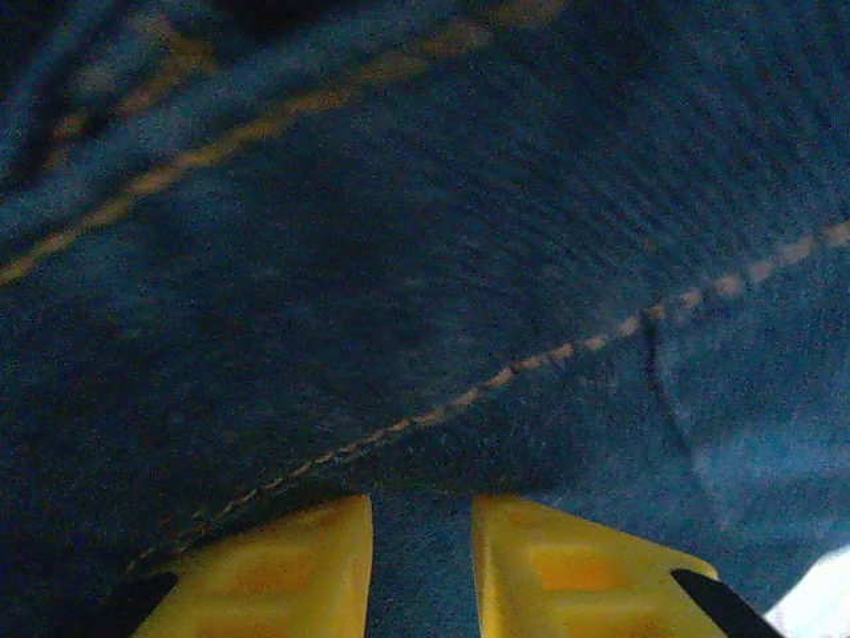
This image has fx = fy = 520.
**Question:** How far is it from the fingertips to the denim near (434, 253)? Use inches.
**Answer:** 1.9 in

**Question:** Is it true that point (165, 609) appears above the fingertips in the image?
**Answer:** no

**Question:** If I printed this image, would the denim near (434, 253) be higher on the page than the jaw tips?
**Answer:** yes

